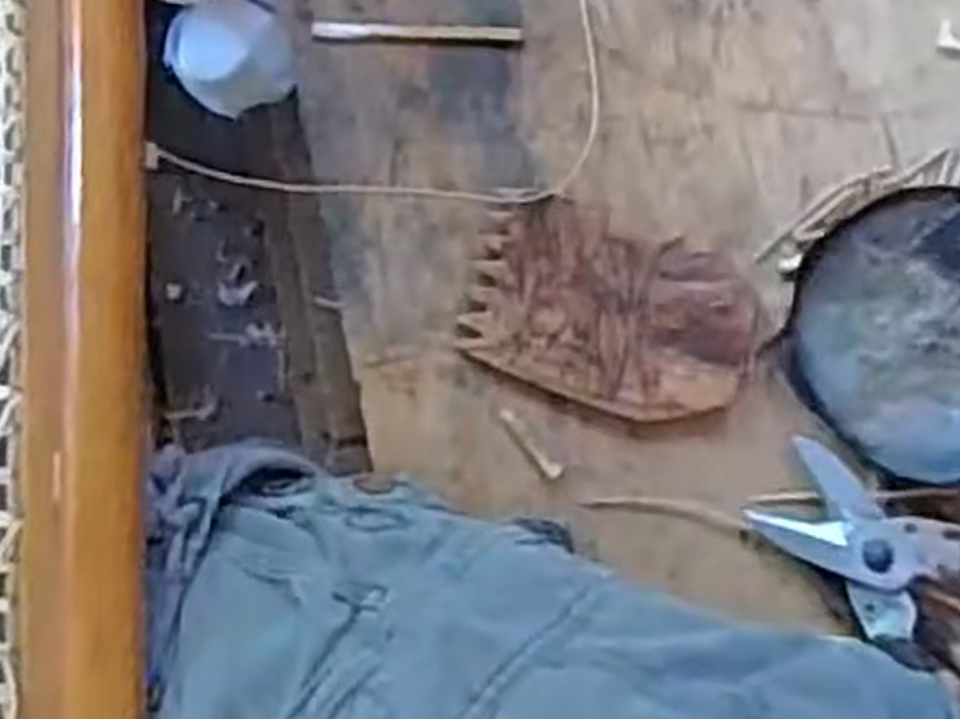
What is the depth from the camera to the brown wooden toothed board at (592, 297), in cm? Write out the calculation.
Edges: (468, 262), (752, 365)
True size across the view ~ 11.0 cm
Size in the image = sqrt((752 - 468)**2 + (365 - 262)**2) = 302 px
Focal length ~ 1370 px
Depth = focal length * true size / size in the image = 1370 * 11.0 / 302 = 49.9 cm
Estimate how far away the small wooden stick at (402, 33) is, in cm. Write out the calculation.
Edges: (308, 31), (524, 38)
True size across the view ~ 8.4 cm
Size in the image = sqrt((524 - 308)**2 + (38 - 31)**2) = 216 px
Depth = focal length * true size / size in the image = 1370 * 8.4 / 216 = 53.3 cm
